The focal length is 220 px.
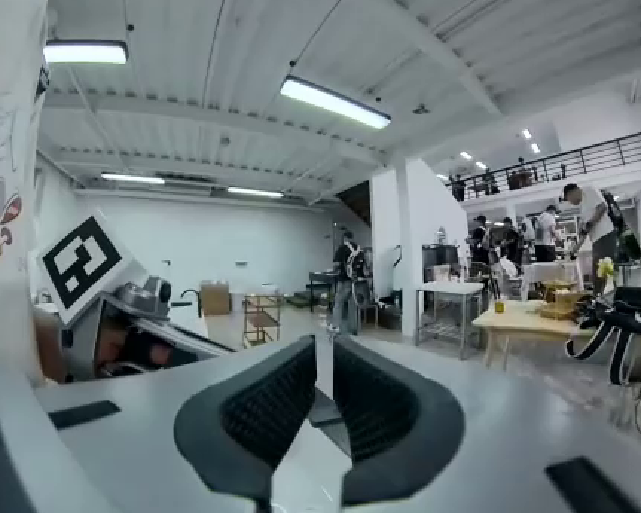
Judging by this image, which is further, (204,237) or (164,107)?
(204,237)

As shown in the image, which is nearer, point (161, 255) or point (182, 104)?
point (182, 104)

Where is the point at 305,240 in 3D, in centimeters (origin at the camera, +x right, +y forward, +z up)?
(-37.8, 568.2, 41.0)

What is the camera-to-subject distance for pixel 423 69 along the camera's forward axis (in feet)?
5.257

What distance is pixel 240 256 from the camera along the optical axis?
206.46 inches

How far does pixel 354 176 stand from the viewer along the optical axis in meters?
4.092

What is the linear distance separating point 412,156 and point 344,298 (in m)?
2.456

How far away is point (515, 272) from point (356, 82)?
3.220 meters

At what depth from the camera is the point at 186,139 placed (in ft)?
9.123

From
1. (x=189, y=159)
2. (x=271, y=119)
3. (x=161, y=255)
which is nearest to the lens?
(x=271, y=119)

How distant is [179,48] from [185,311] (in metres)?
2.798

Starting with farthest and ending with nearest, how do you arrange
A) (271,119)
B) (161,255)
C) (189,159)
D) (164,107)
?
(161,255)
(189,159)
(271,119)
(164,107)

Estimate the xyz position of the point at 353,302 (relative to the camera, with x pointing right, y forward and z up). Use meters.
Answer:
(0.519, 3.578, -0.740)

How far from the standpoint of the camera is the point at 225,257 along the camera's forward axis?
5122 mm

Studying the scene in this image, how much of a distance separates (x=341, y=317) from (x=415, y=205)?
2128 mm

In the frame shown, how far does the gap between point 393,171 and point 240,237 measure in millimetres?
3753

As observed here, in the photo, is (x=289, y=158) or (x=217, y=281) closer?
(x=289, y=158)

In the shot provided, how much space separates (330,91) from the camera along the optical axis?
5.462ft

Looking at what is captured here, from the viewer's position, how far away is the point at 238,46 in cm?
133.6

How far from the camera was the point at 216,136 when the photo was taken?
9.222 ft

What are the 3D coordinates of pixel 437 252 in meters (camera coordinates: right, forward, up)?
(2.071, 3.725, 0.041)

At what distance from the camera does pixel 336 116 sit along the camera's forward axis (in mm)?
2497

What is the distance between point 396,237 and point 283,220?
9.093 ft
